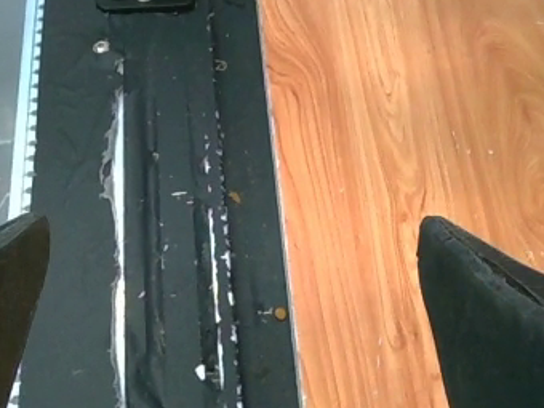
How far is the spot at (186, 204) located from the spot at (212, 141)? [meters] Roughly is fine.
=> ~0.05 meters
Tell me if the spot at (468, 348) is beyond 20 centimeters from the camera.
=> Nope
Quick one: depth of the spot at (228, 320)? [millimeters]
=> Around 352 millimeters.
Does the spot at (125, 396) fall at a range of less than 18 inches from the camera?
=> Yep
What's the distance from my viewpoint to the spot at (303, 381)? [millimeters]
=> It's roughly 343 millimeters from the lens.
